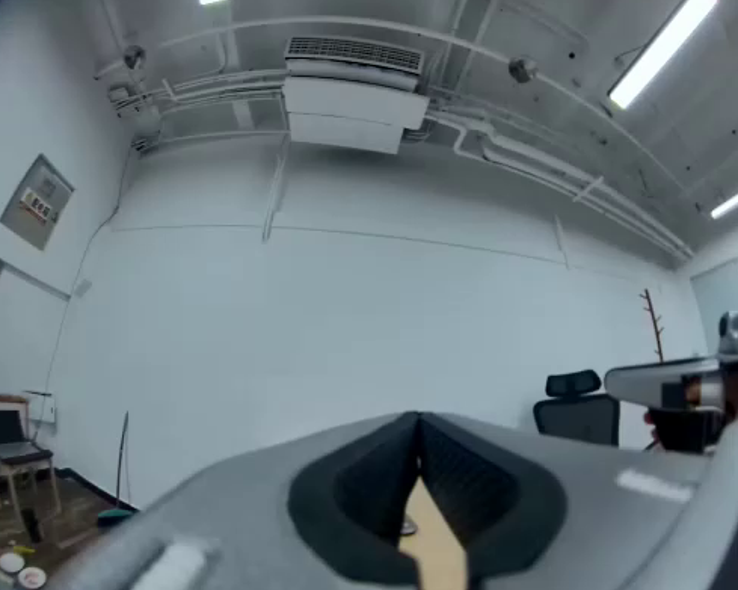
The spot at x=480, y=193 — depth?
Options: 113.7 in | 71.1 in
71.1 in
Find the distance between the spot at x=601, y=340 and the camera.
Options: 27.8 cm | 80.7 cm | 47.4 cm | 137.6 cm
137.6 cm
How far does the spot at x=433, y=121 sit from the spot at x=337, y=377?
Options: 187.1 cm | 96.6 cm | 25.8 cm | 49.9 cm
187.1 cm
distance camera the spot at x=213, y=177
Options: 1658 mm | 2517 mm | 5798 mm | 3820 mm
1658 mm
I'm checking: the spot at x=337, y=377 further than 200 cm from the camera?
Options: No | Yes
No
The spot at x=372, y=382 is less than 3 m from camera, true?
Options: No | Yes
Yes
